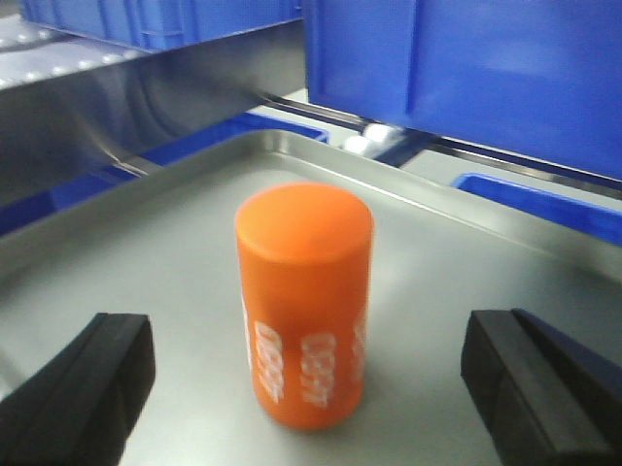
Using depth, how far is the spot at pixel column 274, row 66 from the spot at pixel column 579, row 290? 44 cm
please estimate depth for the spot at pixel column 259, row 240 15 cm
For this image, determine the depth of the spot at pixel column 579, row 290. 26 cm
does the spot at pixel column 274, row 66 sit further than 100 cm away from the lens no
distance from the spot at pixel column 174, row 72 to the spot at pixel column 464, row 350? 44 cm
does the spot at pixel column 464, row 350 sit further than 30 cm away from the lens no
Find which of the spot at pixel column 523, row 364 and the spot at pixel column 174, row 72 lies farther from the camera. the spot at pixel column 174, row 72
how far away is the spot at pixel column 129, row 366 from the camera in this shot 9 cm
